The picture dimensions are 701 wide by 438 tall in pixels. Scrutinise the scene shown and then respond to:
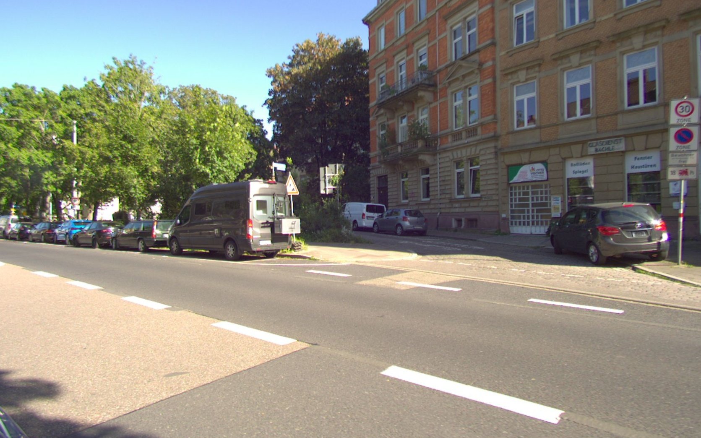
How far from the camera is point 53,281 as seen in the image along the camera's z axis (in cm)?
865

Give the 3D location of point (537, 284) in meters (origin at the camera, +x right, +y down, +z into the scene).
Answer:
(3.74, 1.27, 8.63)

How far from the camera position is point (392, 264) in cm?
1175

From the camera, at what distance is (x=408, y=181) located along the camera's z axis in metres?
28.4

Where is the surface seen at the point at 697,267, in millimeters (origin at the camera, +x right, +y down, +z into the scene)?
(7988, 1084, 10116)

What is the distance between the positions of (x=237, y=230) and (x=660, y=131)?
52.3 ft

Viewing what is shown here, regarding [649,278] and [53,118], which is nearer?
[649,278]

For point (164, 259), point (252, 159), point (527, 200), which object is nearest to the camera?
point (164, 259)

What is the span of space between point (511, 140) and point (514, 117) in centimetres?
110

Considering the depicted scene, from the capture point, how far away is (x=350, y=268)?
10918 millimetres

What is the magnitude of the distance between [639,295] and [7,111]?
43.1m

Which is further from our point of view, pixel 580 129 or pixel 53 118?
pixel 53 118

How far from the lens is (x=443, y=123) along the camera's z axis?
81.7ft

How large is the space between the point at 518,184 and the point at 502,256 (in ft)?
31.6

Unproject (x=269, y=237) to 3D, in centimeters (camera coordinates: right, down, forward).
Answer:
(-277, 62, 1412)

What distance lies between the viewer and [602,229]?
11.4 meters

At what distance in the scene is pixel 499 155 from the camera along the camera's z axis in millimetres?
21320

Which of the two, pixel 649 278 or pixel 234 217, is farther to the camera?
pixel 234 217

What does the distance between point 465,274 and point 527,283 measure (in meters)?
1.55

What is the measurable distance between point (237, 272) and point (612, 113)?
16.1 meters

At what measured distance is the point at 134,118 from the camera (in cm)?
2468

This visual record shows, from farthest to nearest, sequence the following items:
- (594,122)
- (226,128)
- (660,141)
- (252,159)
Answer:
1. (252,159)
2. (226,128)
3. (594,122)
4. (660,141)

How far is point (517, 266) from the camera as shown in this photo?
1095 centimetres
